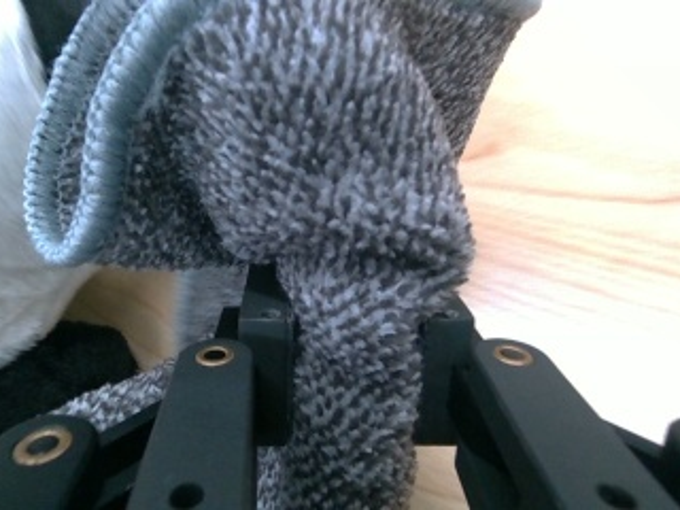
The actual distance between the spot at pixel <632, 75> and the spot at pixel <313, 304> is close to 17.2cm.
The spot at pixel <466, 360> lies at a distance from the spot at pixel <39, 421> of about 6.3cm.
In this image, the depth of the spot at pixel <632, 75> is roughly 18.1cm.
